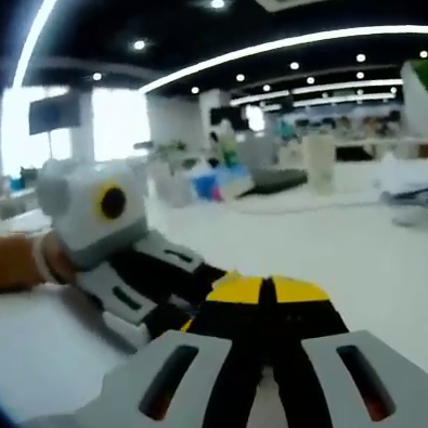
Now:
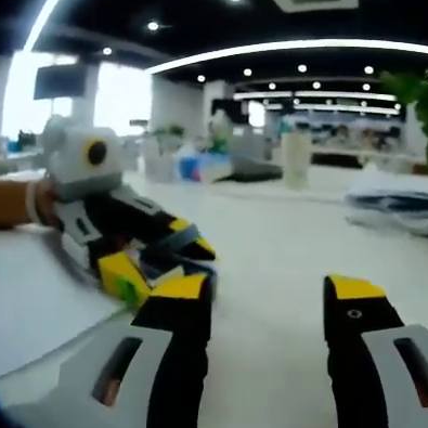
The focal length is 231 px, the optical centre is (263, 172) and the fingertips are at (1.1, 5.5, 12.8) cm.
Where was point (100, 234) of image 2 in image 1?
[153, 304]
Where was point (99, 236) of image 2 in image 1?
[153, 307]
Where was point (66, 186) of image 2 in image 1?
[82, 251]
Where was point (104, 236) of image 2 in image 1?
[159, 305]
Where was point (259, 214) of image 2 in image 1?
[300, 230]
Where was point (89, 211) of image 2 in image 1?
[120, 272]
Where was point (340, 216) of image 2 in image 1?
[385, 218]
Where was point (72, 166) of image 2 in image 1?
[84, 226]
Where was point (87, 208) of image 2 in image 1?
[116, 269]
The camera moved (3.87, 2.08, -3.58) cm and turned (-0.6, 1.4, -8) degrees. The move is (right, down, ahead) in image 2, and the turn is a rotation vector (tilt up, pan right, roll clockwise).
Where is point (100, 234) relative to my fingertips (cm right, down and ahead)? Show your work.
Match in image 1: (153, 304)
Lens distortion: too large to triangulate
Depth by eye ≈ 13.8 cm
Right of the camera ≈ -12.3 cm
Down from the camera ≈ 4.7 cm
Offset = (right, down, depth) - fingertips = (-12.3, 4.7, 13.8) - (1.1, 5.5, 12.8) = (-13.4, -0.8, 1.0) cm
Between the fingers? no
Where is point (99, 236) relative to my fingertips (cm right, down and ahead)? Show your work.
Match in image 1: (153, 307)
Lens distortion: too large to triangulate
Depth by eye ≈ 13.6 cm
Right of the camera ≈ -12.3 cm
Down from the camera ≈ 4.8 cm
Offset = (right, down, depth) - fingertips = (-12.3, 4.8, 13.6) - (1.1, 5.5, 12.8) = (-13.4, -0.7, 0.8) cm
Between the fingers? no
